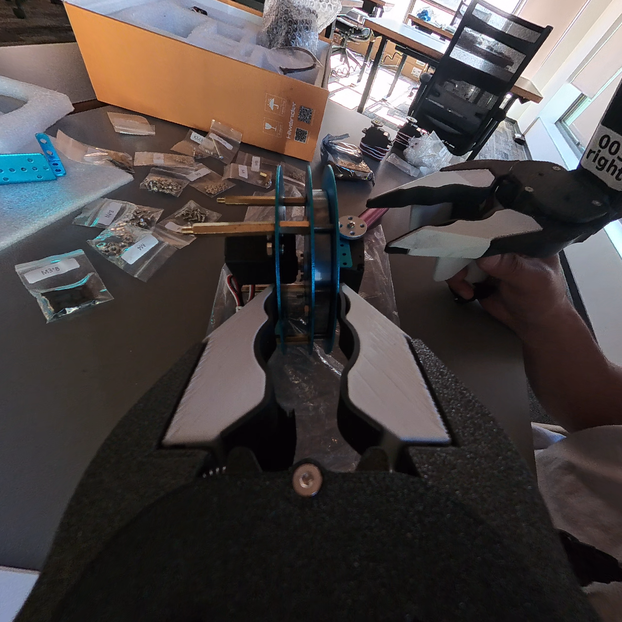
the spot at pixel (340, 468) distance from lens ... 6.7 in
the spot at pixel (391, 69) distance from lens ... 161.6 in
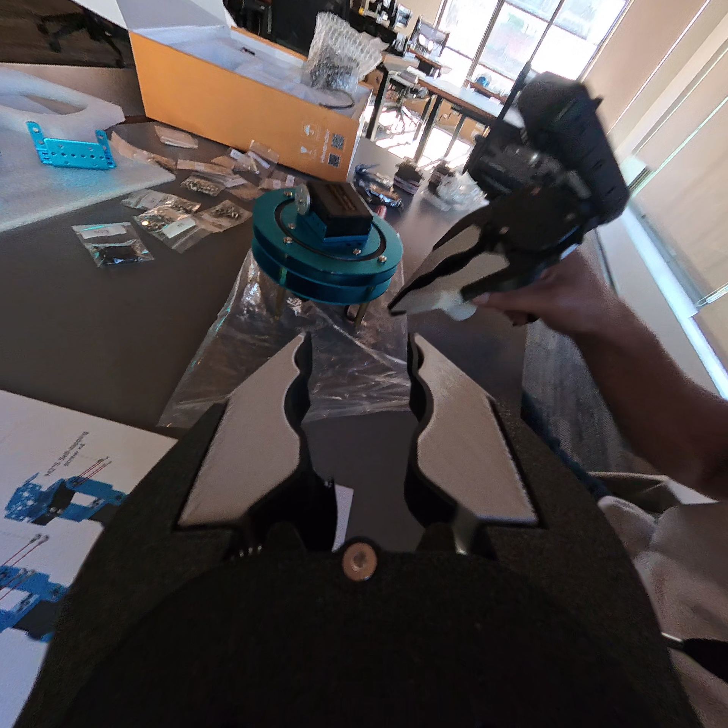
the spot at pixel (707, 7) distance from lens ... 135.1 in
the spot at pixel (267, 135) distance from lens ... 16.8 in
